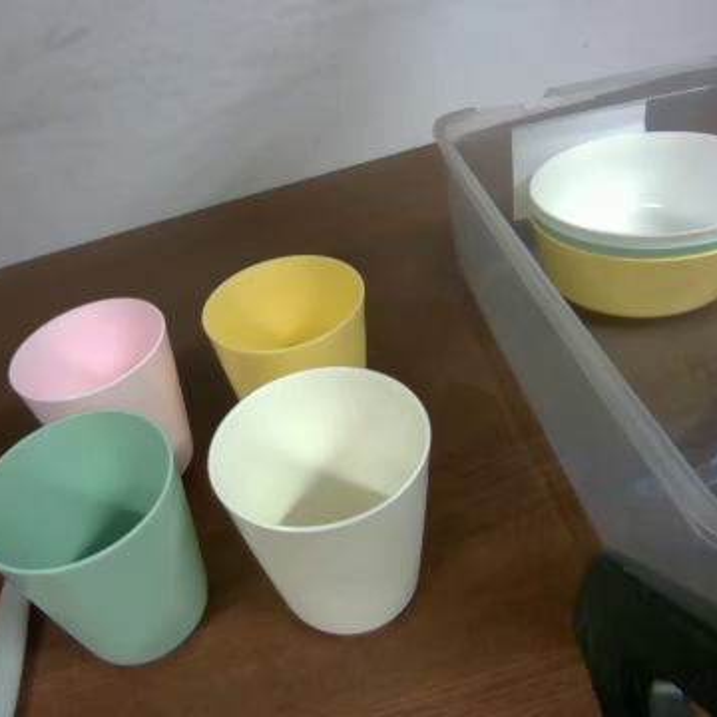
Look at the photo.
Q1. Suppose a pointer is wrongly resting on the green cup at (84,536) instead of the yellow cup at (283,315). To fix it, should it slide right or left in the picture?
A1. right

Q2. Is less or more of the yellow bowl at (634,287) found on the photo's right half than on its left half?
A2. more

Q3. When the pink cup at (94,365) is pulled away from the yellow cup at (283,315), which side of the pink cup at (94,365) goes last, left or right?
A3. right

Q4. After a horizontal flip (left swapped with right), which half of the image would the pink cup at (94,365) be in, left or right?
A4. right

